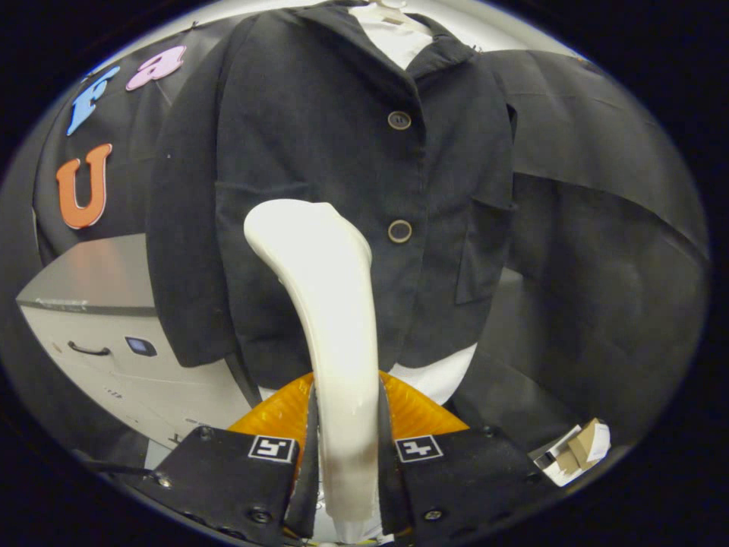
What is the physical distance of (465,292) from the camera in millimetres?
288

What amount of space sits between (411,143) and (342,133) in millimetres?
64

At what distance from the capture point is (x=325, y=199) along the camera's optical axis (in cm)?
19.6

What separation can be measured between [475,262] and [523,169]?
1.987 feet

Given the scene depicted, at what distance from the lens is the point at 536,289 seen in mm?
694

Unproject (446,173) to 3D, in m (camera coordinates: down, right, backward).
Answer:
(-0.120, 0.088, -0.228)

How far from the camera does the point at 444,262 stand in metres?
0.265

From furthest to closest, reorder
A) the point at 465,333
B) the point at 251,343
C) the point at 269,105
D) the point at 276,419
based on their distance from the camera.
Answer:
the point at 465,333 > the point at 251,343 > the point at 269,105 > the point at 276,419

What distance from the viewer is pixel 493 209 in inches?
9.85

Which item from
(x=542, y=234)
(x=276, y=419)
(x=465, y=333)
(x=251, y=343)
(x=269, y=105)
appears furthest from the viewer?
(x=542, y=234)

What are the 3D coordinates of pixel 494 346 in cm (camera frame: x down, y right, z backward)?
(34.5, 54.5, -86.9)

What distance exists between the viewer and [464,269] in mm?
273

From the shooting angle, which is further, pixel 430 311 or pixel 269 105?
pixel 430 311

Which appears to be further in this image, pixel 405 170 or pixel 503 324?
pixel 503 324

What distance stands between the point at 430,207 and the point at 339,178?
9.5 cm

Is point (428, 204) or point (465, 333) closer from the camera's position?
point (428, 204)

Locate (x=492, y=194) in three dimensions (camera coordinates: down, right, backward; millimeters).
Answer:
(-108, 154, -248)

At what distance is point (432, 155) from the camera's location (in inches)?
8.35

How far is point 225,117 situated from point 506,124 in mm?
329

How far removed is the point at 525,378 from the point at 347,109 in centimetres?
105.0

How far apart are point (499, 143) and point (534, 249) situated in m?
0.621

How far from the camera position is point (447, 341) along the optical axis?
1.015ft

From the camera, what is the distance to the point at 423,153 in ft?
0.660
